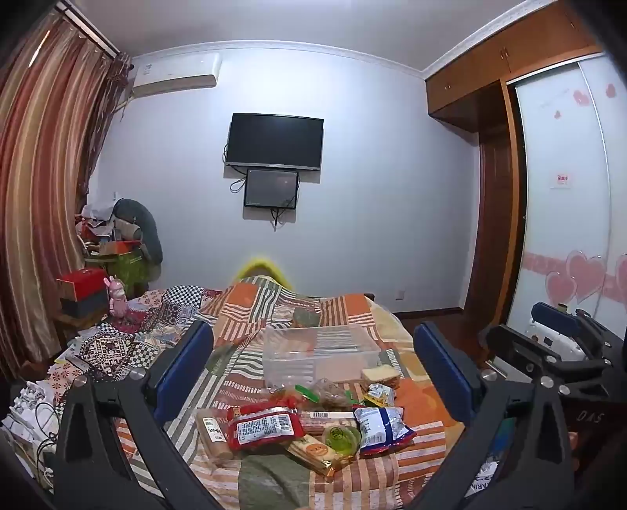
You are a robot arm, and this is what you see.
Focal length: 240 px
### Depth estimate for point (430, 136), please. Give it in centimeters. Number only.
193.4

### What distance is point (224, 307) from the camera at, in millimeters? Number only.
905

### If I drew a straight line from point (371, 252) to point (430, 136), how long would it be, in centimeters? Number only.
128.8

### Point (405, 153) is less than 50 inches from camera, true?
no

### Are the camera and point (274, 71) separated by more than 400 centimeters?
no

